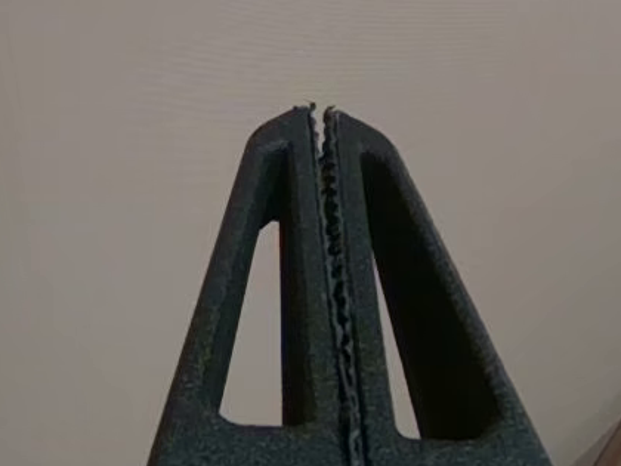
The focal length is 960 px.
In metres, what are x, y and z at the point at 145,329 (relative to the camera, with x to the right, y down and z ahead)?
(-0.115, 0.066, 0.660)

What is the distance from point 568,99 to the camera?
58.4 cm

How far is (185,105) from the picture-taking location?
1.734ft

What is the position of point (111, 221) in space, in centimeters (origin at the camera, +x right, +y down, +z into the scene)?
(-12.2, -0.7, 57.8)

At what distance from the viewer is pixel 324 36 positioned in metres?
0.516

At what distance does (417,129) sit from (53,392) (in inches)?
12.84

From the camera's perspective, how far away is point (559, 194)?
644 mm

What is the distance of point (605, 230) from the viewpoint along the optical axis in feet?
2.225

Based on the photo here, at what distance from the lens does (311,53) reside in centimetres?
52.3

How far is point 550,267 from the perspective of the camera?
69.7 centimetres

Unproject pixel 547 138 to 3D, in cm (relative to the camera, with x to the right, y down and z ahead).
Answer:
(14.5, -5.9, 60.3)

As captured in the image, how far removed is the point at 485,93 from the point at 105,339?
0.303 meters

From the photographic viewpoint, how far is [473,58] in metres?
0.547

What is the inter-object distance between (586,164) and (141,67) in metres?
0.296

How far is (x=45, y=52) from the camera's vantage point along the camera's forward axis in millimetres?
485

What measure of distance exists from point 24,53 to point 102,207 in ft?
0.392
